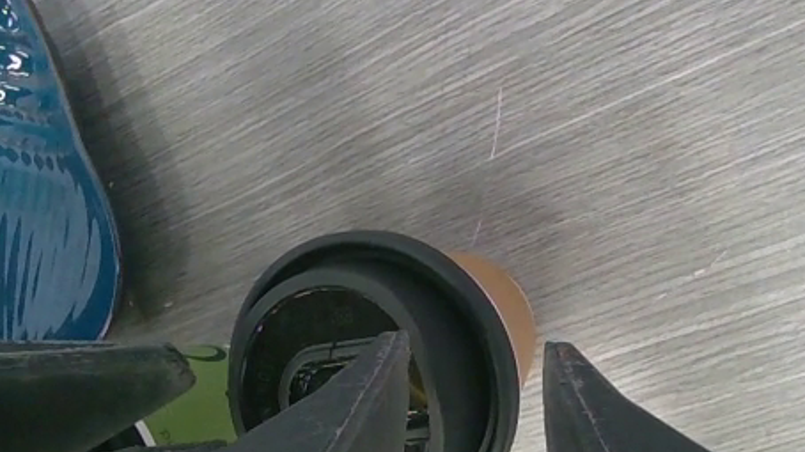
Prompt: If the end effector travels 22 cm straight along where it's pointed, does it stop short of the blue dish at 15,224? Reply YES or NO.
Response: NO

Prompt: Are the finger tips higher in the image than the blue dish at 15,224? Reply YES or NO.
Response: NO

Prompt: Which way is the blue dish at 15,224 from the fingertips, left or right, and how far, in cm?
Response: left: 22.4

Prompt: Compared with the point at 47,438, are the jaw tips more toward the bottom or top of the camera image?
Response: top

